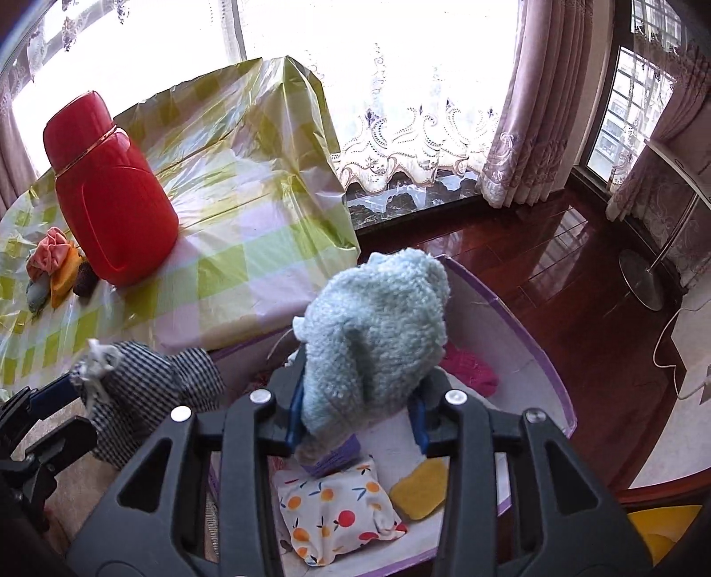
Operator: What's the distance to the fluffy light blue cloth at (377, 337) from the camera position?
Robot: Approx. 8.3 centimetres
Operator: Of the yellow sponge at (420, 488) and pixel (325, 156), which has the smaller depth?
Robot: The yellow sponge at (420, 488)
Operator: From this vantage point, how far off is the box at (546, 369)?
Robot: Approx. 21.0 centimetres
Operator: Give me the direct distance from the yellow sponge at (420, 488) to the fluffy light blue cloth at (377, 337).
Robot: Approx. 24.7 centimetres
Operator: please estimate depth for pixel (279, 167)
Robot: Approx. 36.4 centimetres
Operator: how far away is pixel (377, 353) from the camera in this shot
Robot: Approx. 8.2 centimetres
Operator: Which of the two, pixel (253, 207) or pixel (244, 281), is further from the camera?
Robot: Pixel (253, 207)
